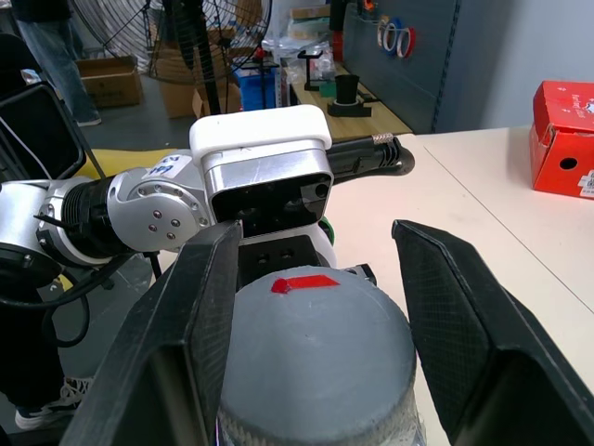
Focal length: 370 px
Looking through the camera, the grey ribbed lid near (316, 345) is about 8.3 centimetres away.
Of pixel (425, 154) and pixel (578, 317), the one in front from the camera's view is pixel (578, 317).
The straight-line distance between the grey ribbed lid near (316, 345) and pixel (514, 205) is 47.2 centimetres.
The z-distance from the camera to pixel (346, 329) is 8.5 centimetres.
